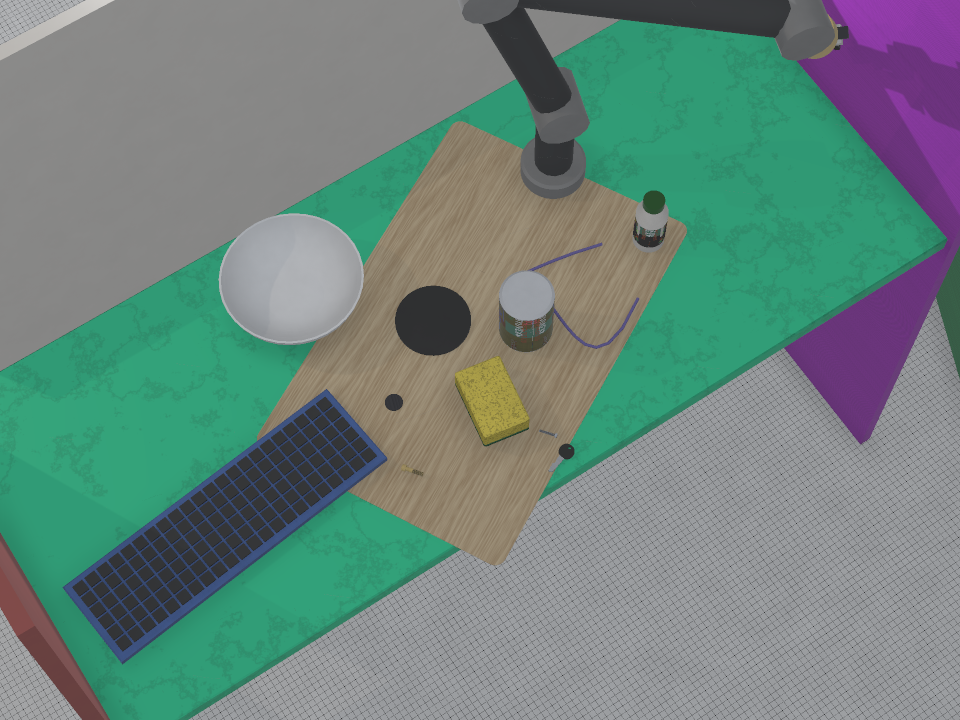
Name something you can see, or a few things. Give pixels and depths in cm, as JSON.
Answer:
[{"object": "coin", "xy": [393, 402], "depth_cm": 267.4}, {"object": "bottle", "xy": [650, 222], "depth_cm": 269.2}]

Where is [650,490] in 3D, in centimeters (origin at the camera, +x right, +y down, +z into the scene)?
(29.5, 22.6, 343.1)

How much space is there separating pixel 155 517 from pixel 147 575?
0.081 metres

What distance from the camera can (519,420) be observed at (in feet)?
8.611

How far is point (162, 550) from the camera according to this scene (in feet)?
8.450

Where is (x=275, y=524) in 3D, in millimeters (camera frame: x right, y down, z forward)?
(-267, 215, 2589)

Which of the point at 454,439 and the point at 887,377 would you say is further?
the point at 887,377

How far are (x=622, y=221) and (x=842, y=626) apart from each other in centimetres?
93.5

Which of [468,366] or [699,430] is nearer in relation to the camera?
[468,366]

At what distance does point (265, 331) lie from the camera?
2.700 metres

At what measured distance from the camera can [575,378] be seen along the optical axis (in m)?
2.689

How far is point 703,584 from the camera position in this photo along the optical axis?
3.361 m

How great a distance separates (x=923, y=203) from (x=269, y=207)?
103.8 cm

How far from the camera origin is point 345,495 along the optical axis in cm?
262.4

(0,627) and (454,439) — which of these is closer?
(454,439)

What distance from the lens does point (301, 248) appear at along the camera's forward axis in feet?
9.039

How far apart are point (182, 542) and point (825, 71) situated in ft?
3.685

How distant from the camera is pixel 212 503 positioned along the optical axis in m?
2.604
